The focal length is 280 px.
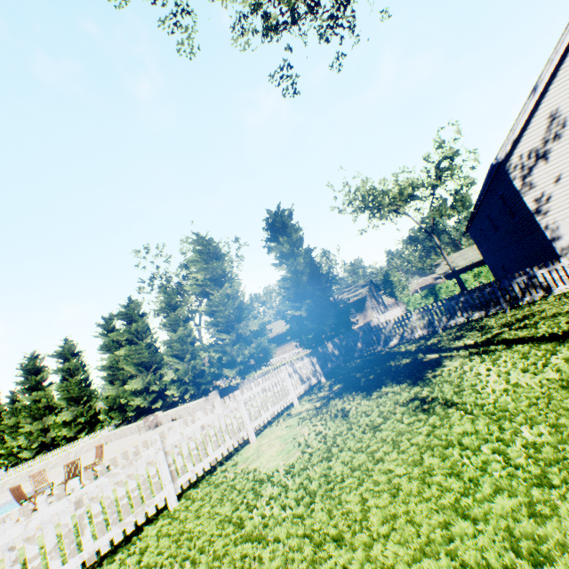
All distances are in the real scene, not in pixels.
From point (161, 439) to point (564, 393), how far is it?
6970 mm

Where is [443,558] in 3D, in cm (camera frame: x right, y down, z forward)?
(128, 221, 229)

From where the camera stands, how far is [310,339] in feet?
63.0

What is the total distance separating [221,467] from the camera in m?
6.90

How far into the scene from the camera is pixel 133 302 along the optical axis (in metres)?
27.2

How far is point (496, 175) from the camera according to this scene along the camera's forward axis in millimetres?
13703

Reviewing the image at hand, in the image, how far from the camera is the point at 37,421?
33.8 metres

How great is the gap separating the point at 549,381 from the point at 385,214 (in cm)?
3101

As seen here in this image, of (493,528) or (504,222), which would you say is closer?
(493,528)

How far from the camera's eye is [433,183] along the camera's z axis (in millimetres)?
32344

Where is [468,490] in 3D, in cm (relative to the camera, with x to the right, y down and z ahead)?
(189, 211, 292)

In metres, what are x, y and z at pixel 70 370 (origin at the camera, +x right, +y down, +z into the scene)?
(-23.70, 9.51, 31.53)

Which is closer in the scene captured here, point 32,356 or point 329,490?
point 329,490

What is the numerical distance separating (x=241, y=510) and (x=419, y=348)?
29.2ft

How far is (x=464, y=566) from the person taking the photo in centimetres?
219

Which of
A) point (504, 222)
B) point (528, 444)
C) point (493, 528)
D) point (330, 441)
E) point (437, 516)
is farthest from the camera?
point (504, 222)

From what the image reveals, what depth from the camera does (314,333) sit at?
1970cm

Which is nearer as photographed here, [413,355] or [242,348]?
[413,355]

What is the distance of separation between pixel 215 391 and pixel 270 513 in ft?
54.7

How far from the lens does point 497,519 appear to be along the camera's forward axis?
2.46m

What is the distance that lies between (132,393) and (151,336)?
523 centimetres

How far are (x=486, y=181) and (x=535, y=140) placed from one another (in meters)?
2.52

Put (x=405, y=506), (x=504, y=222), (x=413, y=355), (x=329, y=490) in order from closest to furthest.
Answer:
(x=405, y=506), (x=329, y=490), (x=413, y=355), (x=504, y=222)
